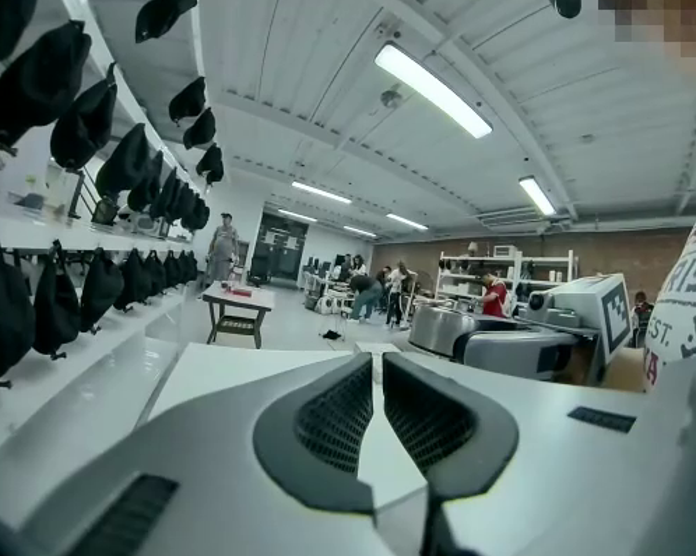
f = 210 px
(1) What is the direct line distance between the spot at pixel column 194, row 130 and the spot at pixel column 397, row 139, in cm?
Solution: 234.5 centimetres
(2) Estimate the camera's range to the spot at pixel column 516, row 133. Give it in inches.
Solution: 53.0 inches
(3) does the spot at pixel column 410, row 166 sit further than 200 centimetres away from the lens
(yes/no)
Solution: Yes
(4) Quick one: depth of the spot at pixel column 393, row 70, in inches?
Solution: 40.2 inches
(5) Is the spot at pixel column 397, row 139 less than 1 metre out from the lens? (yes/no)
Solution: No
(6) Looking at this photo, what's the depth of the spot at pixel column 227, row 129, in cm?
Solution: 268.3 centimetres
